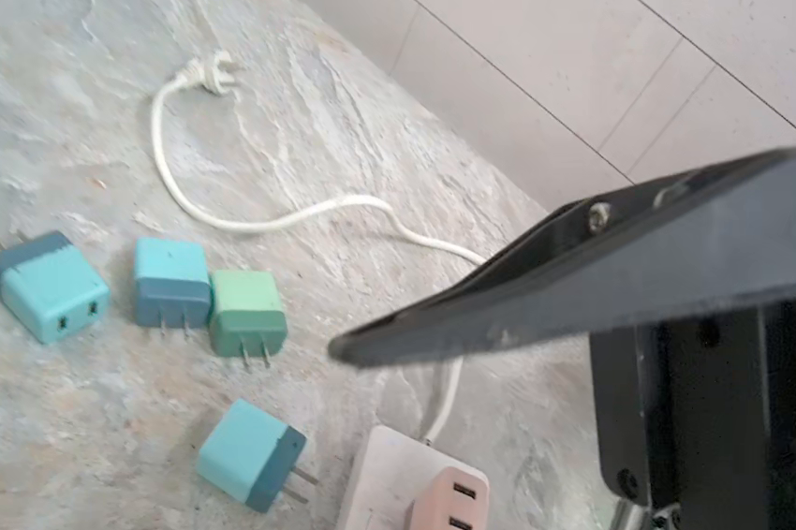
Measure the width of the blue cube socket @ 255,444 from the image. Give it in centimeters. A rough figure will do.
4 centimeters
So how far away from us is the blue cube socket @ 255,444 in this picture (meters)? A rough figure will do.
0.33 meters
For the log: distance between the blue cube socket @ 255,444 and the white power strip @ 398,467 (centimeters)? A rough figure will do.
8 centimeters
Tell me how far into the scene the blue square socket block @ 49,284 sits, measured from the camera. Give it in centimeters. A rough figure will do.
33 centimeters
